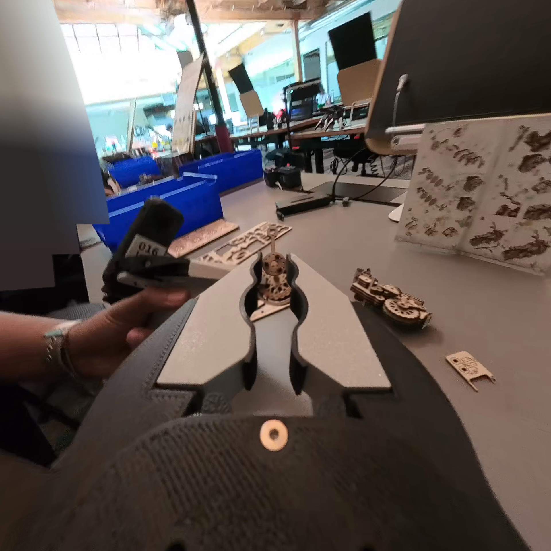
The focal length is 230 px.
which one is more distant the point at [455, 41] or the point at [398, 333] point at [455, 41]
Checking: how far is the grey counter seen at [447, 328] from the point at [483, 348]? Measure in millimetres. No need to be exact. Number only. 32
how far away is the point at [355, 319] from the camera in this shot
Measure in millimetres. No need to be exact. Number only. 85
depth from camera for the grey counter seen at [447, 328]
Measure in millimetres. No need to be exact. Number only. 241
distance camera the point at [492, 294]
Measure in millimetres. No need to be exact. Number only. 265
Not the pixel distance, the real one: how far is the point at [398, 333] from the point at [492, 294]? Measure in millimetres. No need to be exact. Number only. 126
